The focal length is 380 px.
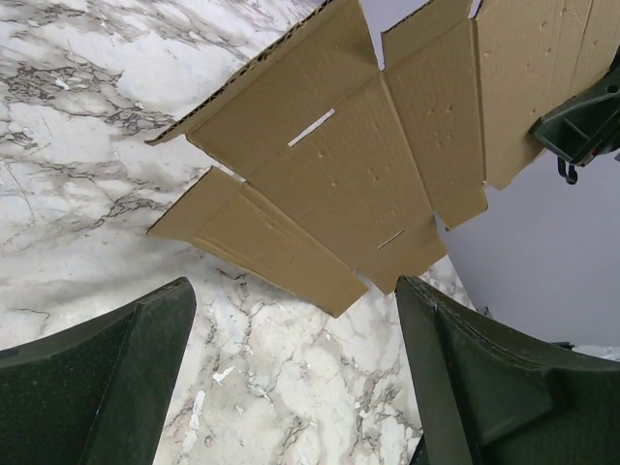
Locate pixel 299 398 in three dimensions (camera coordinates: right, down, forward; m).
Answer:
(-0.011, 0.128, 0.301)

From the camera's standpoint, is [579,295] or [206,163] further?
[579,295]

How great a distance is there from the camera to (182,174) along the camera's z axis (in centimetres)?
30.4

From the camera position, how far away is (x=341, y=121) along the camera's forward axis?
19.9 cm

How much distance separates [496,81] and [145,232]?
9.66 inches

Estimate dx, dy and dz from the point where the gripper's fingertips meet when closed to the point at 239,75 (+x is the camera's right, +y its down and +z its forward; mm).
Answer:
(-22, -83, 1)

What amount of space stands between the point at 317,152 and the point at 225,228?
2.68 inches

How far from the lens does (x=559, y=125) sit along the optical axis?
31.6 cm

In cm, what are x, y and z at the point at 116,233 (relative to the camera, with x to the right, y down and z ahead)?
(-12.5, -0.2, 23.9)

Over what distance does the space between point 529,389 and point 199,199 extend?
0.549 feet

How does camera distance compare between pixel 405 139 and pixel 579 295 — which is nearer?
pixel 405 139

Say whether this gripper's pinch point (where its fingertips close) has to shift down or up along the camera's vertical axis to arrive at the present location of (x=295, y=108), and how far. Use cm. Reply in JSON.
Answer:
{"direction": "up", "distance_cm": 7.9}

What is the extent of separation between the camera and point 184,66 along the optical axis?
1.196ft

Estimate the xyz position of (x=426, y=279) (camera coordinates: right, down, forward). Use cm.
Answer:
(18.7, 6.9, 62.6)

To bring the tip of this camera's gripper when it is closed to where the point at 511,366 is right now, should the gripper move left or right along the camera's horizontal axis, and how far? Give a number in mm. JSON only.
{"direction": "right", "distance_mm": 42}

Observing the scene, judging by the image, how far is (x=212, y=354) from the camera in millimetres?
257

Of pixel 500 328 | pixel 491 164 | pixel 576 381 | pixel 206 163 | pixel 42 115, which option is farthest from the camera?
pixel 206 163

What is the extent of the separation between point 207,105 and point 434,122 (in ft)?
0.47

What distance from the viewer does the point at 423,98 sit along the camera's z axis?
0.21 metres

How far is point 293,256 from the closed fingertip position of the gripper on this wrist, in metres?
0.13

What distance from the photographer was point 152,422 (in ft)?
0.36

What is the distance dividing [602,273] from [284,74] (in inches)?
29.60

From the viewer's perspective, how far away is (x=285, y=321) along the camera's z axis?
1.068 ft

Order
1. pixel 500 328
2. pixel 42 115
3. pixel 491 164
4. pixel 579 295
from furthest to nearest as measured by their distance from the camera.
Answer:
1. pixel 579 295
2. pixel 491 164
3. pixel 42 115
4. pixel 500 328

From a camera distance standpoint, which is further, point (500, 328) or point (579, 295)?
point (579, 295)

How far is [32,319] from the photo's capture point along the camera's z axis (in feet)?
0.61
